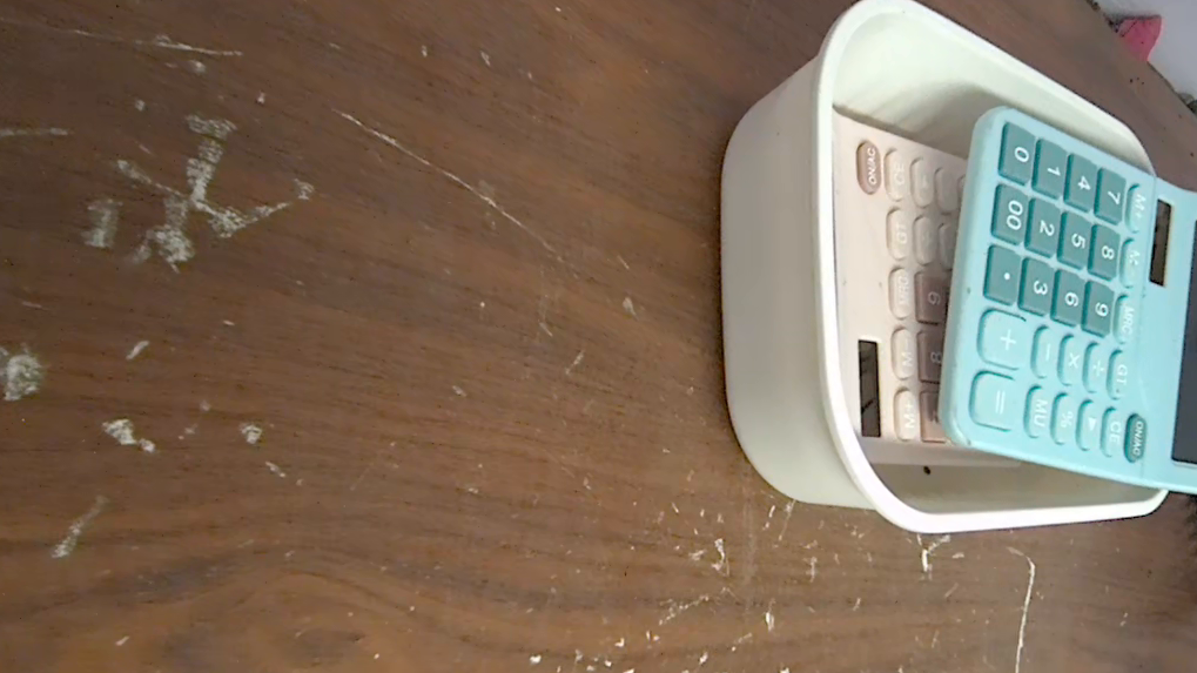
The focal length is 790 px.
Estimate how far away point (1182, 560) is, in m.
0.520
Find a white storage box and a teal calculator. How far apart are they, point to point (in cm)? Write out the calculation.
White storage box: at (905, 72), depth ≈ 28.6 cm
Teal calculator: at (1101, 262), depth ≈ 30.6 cm
Offset in the image plane ≈ 10.1 cm
Depth offset = 30.6 - 28.6 = 2.0 cm
Straight-line distance = √(offset in the image plane² + depth offset²) = √(10.1² + 2.0²) = 10.3 cm
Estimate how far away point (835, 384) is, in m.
0.224
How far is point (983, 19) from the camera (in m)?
0.410
